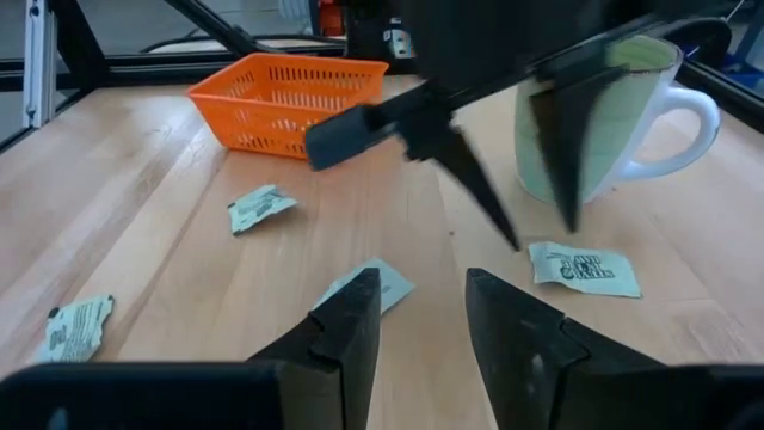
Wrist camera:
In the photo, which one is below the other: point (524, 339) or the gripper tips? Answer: Point (524, 339)
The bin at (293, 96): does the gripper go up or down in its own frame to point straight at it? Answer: up
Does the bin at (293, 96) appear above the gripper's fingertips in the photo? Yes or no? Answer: Yes
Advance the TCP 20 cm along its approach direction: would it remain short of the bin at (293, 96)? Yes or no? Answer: Yes
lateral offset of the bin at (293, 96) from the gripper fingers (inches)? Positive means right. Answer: -4.3
